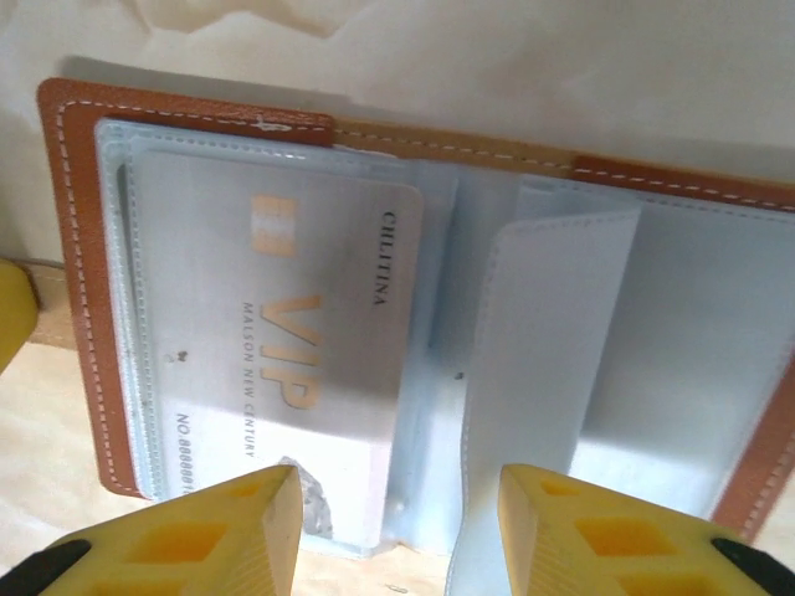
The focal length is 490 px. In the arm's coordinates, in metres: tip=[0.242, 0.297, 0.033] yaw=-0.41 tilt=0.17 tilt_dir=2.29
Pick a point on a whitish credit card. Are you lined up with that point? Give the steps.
Whitish credit card: pixel (286, 324)
Spot straight below the gripper: (410, 441)
Offset right in the image ≈ -0.026 m
Offset up in the image ≈ 0.027 m
Image right, in the arm's axes = (cos(yaw), sin(yaw)) = (cos(-0.41), sin(-0.41)) = (0.917, -0.399)
Image up, in the arm's axes = (-sin(yaw), cos(yaw)) = (0.399, 0.917)
Move = offset right × image right + offset up × image up = -0.026 × (0.917, -0.399) + 0.027 × (0.399, 0.917) = (-0.013, 0.035) m
New position = tip + move = (0.242, 0.297) + (-0.013, 0.035) = (0.229, 0.332) m
Distance to move = √((-0.013)² + 0.035²) = 0.037 m
Lined up (within 0.02 m)? 0.037 ≥ 0.02, so no
